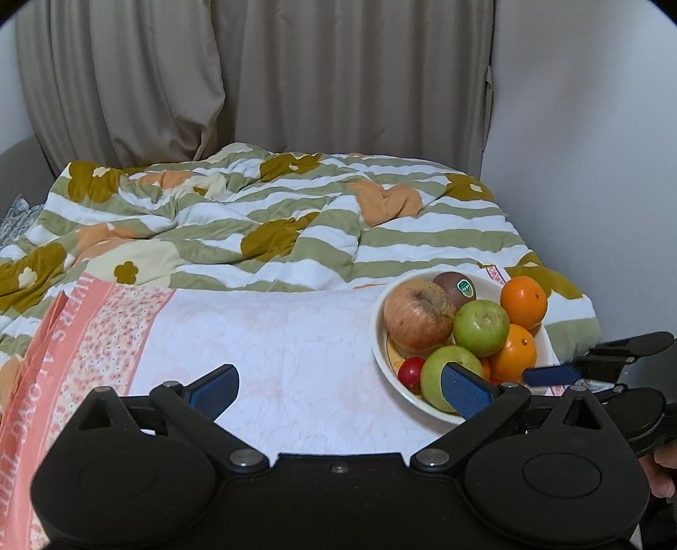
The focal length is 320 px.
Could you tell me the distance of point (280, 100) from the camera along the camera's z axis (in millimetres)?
1137

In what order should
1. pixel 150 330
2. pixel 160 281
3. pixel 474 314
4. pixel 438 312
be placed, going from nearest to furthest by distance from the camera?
1. pixel 474 314
2. pixel 438 312
3. pixel 150 330
4. pixel 160 281

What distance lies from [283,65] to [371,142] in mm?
525

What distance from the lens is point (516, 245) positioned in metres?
0.756

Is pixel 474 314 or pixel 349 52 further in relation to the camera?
pixel 349 52

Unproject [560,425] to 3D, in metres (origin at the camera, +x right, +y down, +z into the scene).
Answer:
(0.059, 0.035, 0.064)

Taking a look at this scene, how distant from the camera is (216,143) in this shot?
1.176m

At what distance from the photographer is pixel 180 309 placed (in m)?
0.361

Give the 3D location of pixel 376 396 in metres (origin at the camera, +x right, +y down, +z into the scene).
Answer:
(0.035, 0.095, 0.283)

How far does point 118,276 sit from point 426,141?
134.5 centimetres

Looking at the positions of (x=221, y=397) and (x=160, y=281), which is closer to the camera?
(x=221, y=397)

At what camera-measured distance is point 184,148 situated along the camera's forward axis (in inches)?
45.21

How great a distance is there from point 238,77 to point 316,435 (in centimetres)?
130.7

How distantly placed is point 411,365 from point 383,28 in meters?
1.285

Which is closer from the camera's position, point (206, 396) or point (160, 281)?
point (206, 396)

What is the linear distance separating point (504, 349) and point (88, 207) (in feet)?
3.811

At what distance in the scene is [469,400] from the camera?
11.4 centimetres

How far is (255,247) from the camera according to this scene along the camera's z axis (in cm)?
72.0

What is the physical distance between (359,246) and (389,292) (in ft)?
1.516

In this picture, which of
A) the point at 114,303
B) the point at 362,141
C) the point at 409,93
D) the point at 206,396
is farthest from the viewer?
the point at 362,141

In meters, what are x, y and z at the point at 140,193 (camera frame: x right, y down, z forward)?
(-0.643, -0.327, 0.832)

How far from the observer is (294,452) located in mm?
241

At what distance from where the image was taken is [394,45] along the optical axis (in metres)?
0.959
